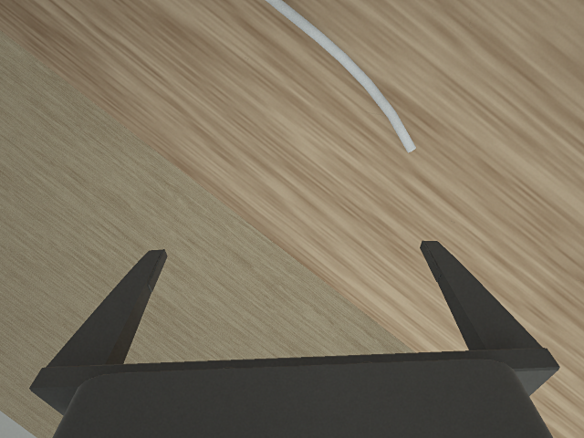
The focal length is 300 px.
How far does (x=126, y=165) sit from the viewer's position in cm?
147.3

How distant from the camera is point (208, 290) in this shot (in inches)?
64.48

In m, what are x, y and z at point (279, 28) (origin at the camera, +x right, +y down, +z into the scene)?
(-0.009, -0.135, 0.216)

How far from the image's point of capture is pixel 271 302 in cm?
154.1

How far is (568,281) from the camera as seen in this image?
22.4 centimetres

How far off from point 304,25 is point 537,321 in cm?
29.0

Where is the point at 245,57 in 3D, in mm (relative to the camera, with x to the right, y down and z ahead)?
(-36, -123, 230)

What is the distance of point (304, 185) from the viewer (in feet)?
0.841

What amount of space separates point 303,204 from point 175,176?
1.288 metres

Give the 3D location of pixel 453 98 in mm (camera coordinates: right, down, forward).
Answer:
(108, -81, 201)

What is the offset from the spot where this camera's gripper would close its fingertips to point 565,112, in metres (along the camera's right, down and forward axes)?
(0.170, -0.079, 0.056)

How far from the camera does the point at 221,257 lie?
1.523 m

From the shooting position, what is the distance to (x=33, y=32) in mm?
276

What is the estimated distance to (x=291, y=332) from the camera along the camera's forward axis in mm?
1580

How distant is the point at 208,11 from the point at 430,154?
0.194m

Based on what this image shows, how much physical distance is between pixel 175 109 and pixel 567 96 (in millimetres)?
283

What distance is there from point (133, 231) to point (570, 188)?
5.786 ft

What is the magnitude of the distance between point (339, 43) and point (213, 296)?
1597mm

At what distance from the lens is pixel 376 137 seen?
0.225m
